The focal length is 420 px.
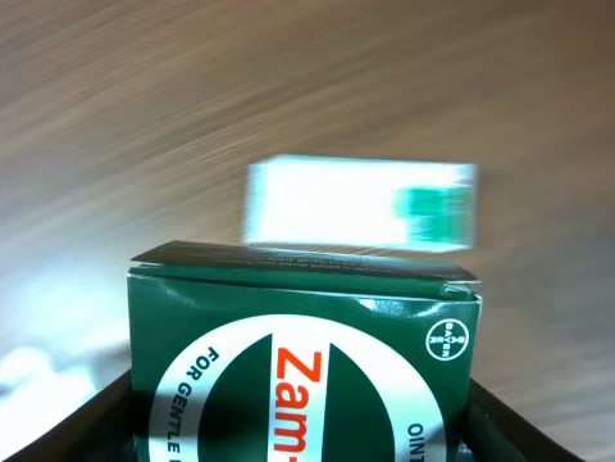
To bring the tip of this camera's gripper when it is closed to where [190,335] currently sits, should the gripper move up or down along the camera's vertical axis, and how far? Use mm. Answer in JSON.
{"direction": "up", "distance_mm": 16}

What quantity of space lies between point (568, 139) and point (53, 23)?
1.292 ft

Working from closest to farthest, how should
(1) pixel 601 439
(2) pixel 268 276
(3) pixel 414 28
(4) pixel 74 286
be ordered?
(2) pixel 268 276 < (1) pixel 601 439 < (3) pixel 414 28 < (4) pixel 74 286

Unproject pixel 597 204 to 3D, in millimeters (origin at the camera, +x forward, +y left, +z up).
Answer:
(249, -175, 16)

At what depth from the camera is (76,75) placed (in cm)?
32.5

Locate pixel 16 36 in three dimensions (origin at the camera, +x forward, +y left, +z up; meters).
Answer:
(0.339, 0.242, 0.161)

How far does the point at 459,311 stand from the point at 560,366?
0.736 feet

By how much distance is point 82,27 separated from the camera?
1.078 ft

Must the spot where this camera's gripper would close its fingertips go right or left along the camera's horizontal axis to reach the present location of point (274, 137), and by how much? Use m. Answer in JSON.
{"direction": "left", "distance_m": 0.022}

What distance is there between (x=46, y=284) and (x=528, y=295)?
13.13 inches

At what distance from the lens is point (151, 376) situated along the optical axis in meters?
0.074

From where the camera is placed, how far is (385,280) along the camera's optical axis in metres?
0.069

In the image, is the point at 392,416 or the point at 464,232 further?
the point at 464,232

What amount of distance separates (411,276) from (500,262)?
0.689ft

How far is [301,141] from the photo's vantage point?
286mm

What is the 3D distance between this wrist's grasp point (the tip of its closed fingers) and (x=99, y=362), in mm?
254

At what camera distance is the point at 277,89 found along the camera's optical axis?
29.3 cm

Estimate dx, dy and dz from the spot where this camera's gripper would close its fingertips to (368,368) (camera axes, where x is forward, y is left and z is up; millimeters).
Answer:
(-24, -11, 11)

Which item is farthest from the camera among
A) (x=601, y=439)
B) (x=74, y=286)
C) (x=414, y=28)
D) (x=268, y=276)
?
(x=74, y=286)

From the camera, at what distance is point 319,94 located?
0.288 metres

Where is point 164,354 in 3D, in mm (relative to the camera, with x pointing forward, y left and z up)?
(73, 25, -22)

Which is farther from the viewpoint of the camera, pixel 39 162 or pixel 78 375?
pixel 39 162

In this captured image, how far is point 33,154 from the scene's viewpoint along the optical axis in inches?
12.72

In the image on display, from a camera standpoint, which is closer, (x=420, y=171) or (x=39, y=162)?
(x=420, y=171)

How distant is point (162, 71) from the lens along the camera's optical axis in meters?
0.311

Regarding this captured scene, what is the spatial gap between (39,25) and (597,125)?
42.1 cm

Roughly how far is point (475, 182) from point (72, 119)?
0.301 meters
